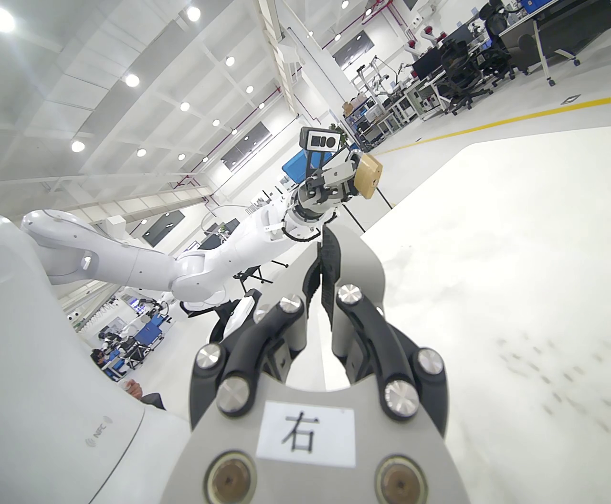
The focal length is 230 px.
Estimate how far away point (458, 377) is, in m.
0.226
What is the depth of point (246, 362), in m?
0.067
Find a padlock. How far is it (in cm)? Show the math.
Position in the image: (367, 174)
Edges: (360, 193), (374, 157)
Size in the image = √((374 − 360)² + (193 − 157)²) = 39 px
Physical size ≈ 4.6 cm
Depth = focal length × physical size / size in the image = 230 × 4.6 / 39 = 27.1 cm
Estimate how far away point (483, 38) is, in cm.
311.9
